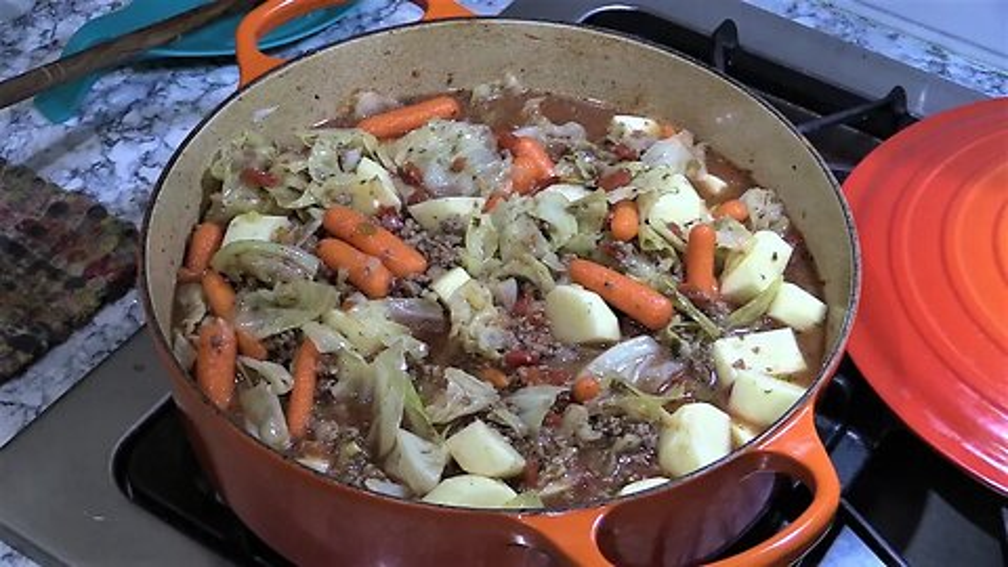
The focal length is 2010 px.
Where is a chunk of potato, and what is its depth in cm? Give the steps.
Location: (471, 492)
Edges: (429, 492), (517, 494)
Apparent span = sqrt((517 - 429)^2 + (494 - 492)^2) = 88 px
Real span ≈ 3.5 cm
Depth = focal length * real span / apparent span = 2010 * 3.5 / 88 = 79.9 cm
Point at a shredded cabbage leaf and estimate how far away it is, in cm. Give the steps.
Location: (454, 158)
Edges: (393, 143), (509, 171)
Apparent span = sqrt((509 - 393)^2 + (171 - 143)^2) = 119 px
Real span ≈ 5.7 cm
Depth = focal length * real span / apparent span = 2010 * 5.7 / 119 = 96.3 cm
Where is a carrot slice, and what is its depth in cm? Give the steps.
Location: (410, 116)
Edges: (358, 127), (458, 103)
Apparent span = sqrt((458 - 358)^2 + (127 - 103)^2) = 103 px
Real span ≈ 5.1 cm
Depth = focal length * real span / apparent span = 2010 * 5.1 / 103 = 99.5 cm
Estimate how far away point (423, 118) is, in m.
1.00
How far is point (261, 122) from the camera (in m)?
0.95
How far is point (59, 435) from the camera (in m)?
0.85
